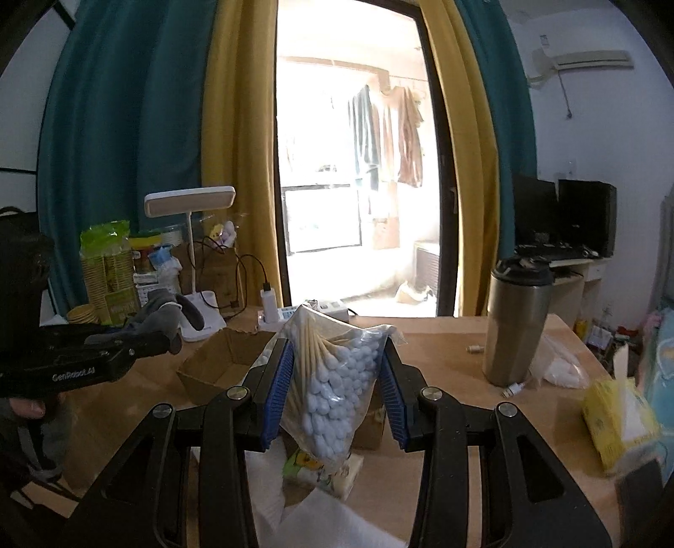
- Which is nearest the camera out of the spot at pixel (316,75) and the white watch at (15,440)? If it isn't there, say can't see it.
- can't see it
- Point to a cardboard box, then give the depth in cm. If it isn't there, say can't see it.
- (219,358), 35.2 cm
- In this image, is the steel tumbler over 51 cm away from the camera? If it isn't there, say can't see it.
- No.
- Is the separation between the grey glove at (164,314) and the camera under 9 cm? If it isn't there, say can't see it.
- No.
